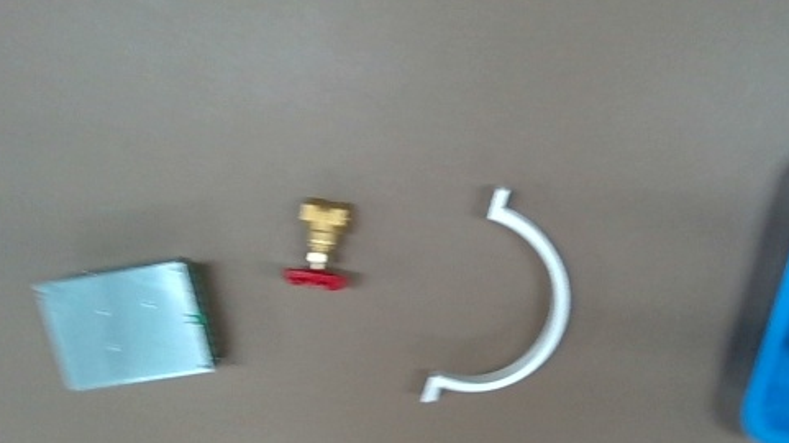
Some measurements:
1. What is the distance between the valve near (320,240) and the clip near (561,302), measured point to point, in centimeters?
20.8cm.
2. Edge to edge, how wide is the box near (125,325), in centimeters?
13.9cm.
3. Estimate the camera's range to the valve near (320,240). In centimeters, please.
52.6cm.
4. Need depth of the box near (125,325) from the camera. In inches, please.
21.2in.
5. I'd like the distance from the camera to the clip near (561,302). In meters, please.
0.539m.
